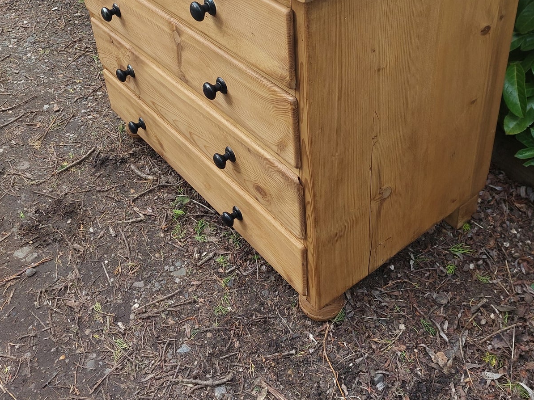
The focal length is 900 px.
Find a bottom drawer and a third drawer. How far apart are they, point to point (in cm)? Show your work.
Bottom drawer: pixel (214, 187), depth ~ 224.3 cm
Third drawer: pixel (208, 131), depth ~ 211.0 cm
Gap across the image ~ 15.1 cm
Depth gap = 224.3 - 211.0 = 13.3 cm
Straight-line distance = sqrt(gap across the image**2 + depth gap**2) = sqrt(15.1**2 + 13.3**2) = 20.1 cm
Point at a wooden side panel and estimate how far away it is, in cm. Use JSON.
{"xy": [401, 99], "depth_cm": 186.4}
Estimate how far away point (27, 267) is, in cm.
235.2
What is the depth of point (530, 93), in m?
2.30
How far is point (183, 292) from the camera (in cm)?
225.1
